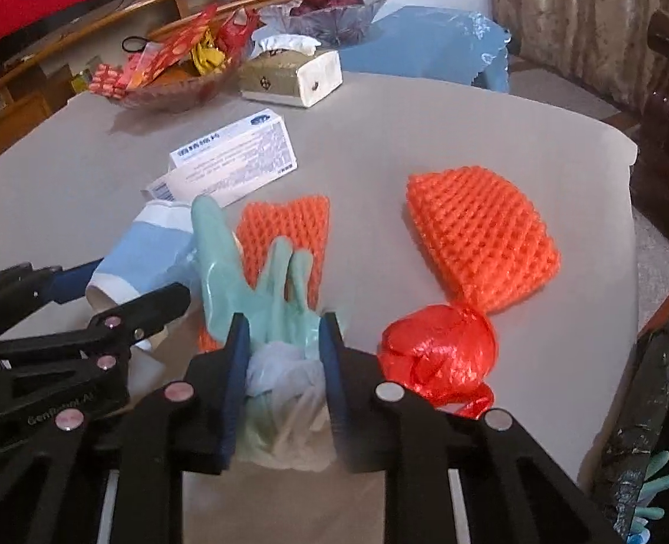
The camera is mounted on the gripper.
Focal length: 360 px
Query: Not the pixel distance, the real one: how far is the surface at (269, 153) from the surface at (177, 348) (cm)?
Result: 18.3 cm
Query: If you measured straight from the surface at (30, 351) to the surface at (417, 41) with a ruler, what would you get (cm)?
Result: 70.8 cm
Query: Find the distance between the surface at (75, 363) and the surface at (335, 493). In cm, please.
Result: 12.8 cm
Query: The surface at (382, 491): less than 27 cm from camera?
Result: Yes
Query: Work out which of the surface at (269, 153) and the surface at (335, 493) is closer to the camera.
Result: The surface at (335, 493)
Query: The surface at (75, 363) or the surface at (417, 41): which one is nearer the camera?
Result: The surface at (75, 363)
Query: Which is closer to the camera if you compare the surface at (30, 351) and the surface at (177, 348)?
Result: The surface at (30, 351)
